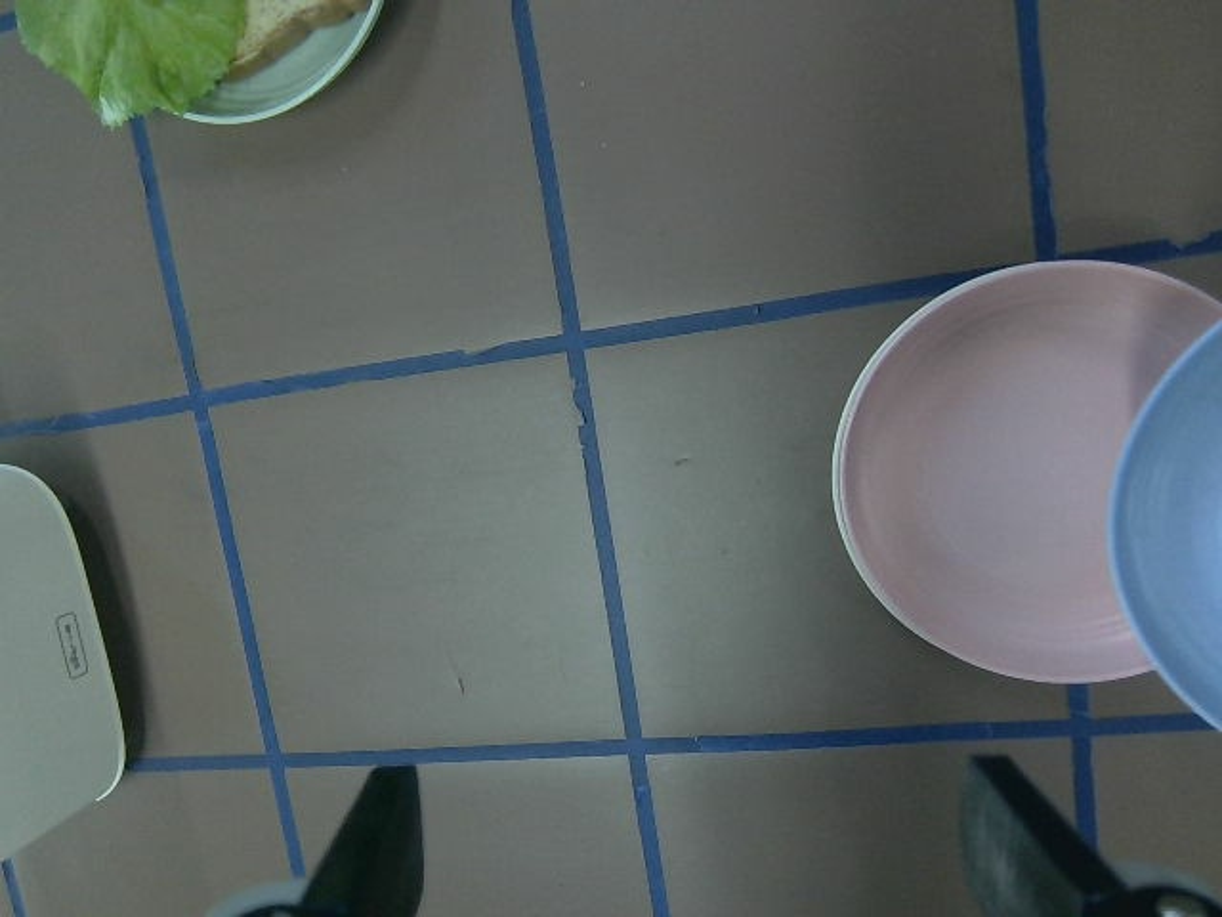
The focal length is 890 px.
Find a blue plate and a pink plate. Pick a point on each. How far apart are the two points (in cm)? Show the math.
Blue plate: at (1165, 535), depth: about 41.2 cm
Pink plate: at (986, 421), depth: about 44.5 cm
Gap across the image: about 8.9 cm
Depth gap = 44.5 - 41.2 = 3.3 cm
Distance = sqrt(gap across the image^2 + depth gap^2) = sqrt(8.9^2 + 3.3^2) = 9.5 cm
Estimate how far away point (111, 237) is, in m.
0.540
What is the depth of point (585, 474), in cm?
50.2
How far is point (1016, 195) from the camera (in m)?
0.430
